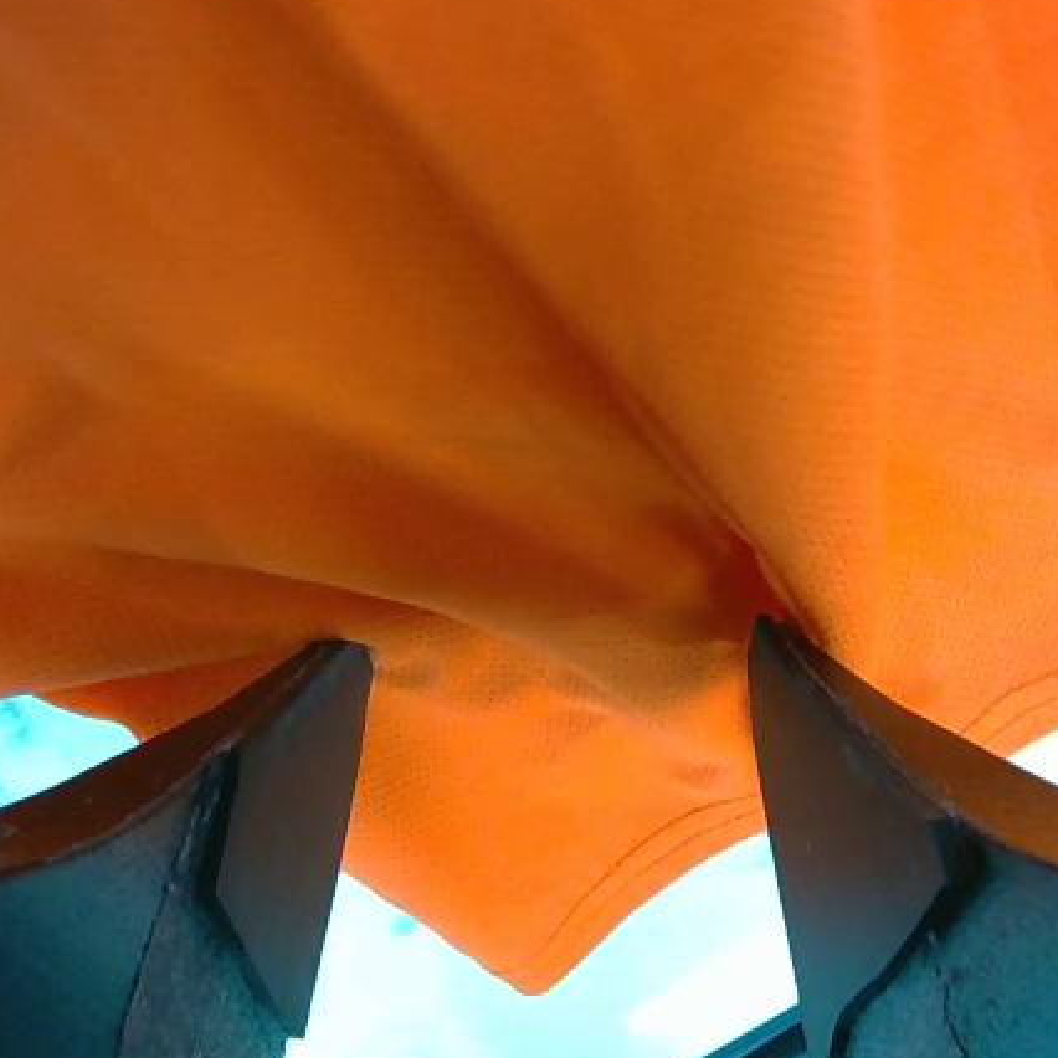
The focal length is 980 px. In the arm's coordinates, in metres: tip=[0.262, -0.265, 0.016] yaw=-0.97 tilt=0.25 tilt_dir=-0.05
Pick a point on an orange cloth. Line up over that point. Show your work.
Orange cloth: pixel (507, 301)
Spot straight below the gripper: (552, 644)
Error right in the picture ≈ -0.004 m
Error up in the picture ≈ 0.056 m
Picture right, in the arm's axes = (cos(yaw), sin(yaw)) = (cos(-0.97), sin(-0.97)) = (0.565, -0.825)
Picture up, in the arm's axes = (-sin(yaw), cos(yaw)) = (0.825, 0.565)
Move = error right · picture right + error up · picture up = -0.004 · (0.565, -0.825) + 0.056 · (0.825, 0.565) = (0.044, 0.035) m
Target = tip + move = (0.262, -0.265) + (0.044, 0.035) = (0.306, -0.230) m
Length of the move = √(0.044² + 0.035²) = 0.056 m
Lined up before moving (within 0.02 m)? 0.056 ≥ 0.02, so no
